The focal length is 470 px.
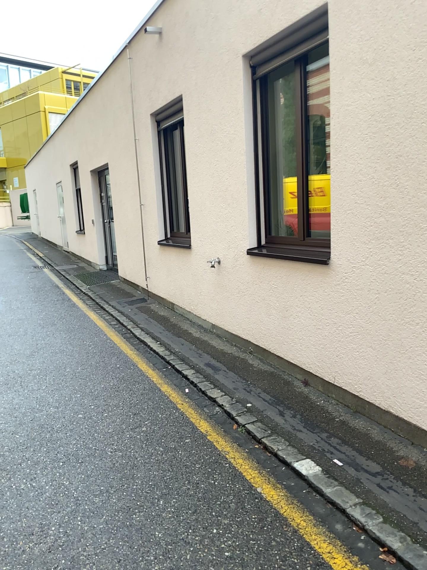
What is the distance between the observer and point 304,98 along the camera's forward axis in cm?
369

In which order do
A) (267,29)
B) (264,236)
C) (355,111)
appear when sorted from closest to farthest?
(355,111)
(267,29)
(264,236)

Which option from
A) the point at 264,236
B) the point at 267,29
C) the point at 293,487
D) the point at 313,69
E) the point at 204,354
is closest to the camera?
the point at 293,487

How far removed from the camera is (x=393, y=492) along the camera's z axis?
2438mm

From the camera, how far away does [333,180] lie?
10.6 feet

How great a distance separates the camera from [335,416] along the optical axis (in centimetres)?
326

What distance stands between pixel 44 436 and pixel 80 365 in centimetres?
139

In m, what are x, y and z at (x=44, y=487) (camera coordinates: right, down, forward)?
(-0.92, 1.15, 2.60)

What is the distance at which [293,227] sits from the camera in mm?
4039

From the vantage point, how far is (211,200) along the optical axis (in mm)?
4980

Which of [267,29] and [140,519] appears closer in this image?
[140,519]

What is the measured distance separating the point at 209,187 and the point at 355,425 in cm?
285

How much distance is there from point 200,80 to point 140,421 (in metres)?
3.37

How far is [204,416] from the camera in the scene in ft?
11.3

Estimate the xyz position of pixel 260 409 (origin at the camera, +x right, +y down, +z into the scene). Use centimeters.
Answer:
(35, 96, 348)

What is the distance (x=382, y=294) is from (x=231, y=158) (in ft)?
7.20

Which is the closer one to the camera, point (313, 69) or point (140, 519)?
point (140, 519)

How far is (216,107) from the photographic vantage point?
4.63 metres

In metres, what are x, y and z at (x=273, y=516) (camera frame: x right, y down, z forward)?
(0.30, 1.18, 2.35)

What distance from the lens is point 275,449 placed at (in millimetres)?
2947

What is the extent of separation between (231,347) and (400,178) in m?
2.58

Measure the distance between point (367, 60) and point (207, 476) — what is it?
2639mm
